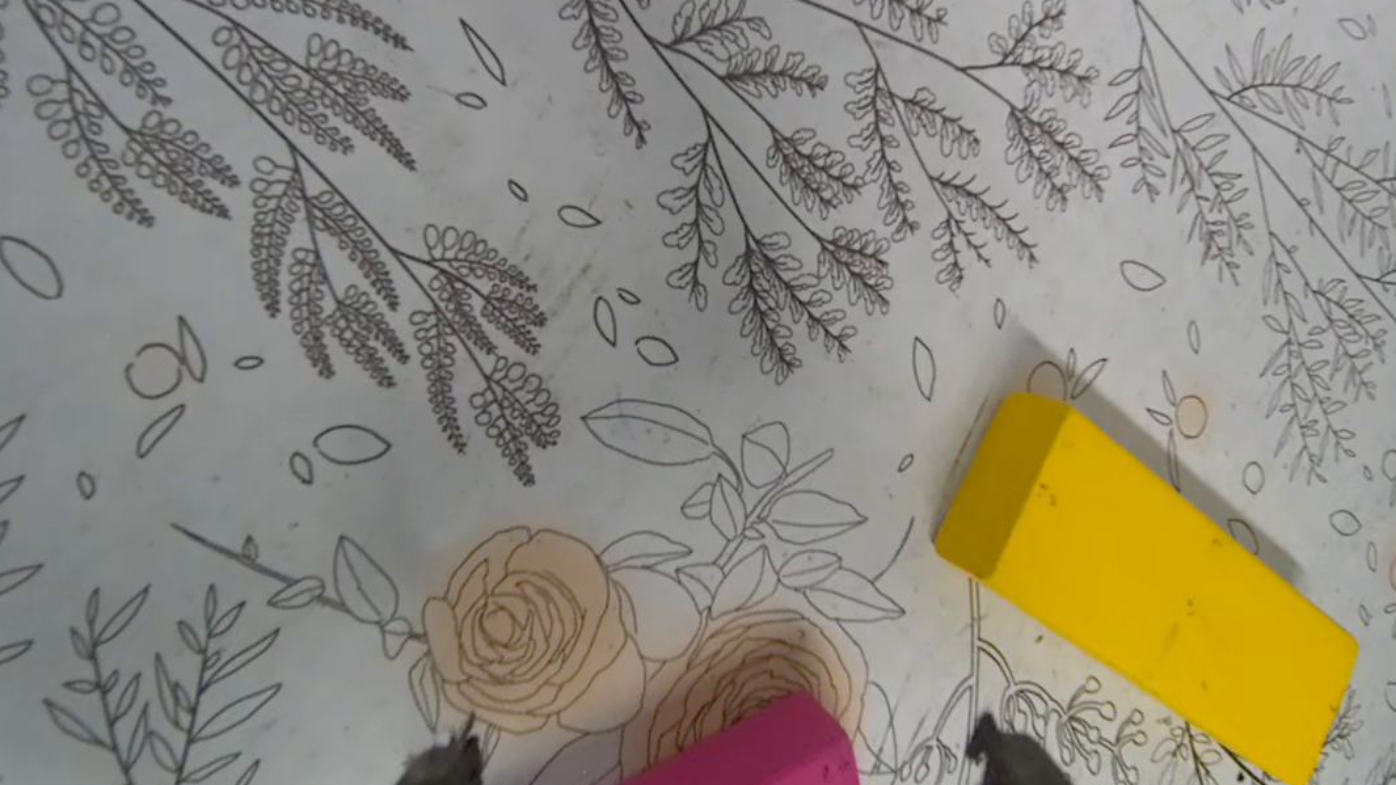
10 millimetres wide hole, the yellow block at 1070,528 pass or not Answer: No.
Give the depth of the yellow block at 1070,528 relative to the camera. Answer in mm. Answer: Roughly 140 millimetres.
